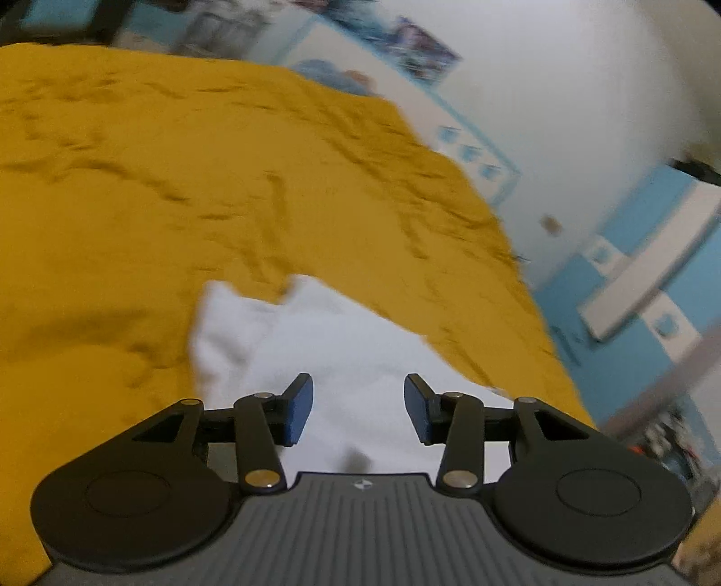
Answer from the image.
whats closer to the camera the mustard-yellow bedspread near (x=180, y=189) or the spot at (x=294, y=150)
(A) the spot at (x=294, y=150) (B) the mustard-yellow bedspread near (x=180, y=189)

B

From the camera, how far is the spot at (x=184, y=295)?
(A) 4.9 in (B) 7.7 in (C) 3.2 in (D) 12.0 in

B

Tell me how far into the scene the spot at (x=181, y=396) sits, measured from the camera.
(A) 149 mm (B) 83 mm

A

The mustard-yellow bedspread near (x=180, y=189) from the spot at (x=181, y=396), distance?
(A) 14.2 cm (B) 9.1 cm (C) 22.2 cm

C

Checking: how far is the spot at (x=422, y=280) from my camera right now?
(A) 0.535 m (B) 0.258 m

A

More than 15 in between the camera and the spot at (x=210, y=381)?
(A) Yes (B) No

B

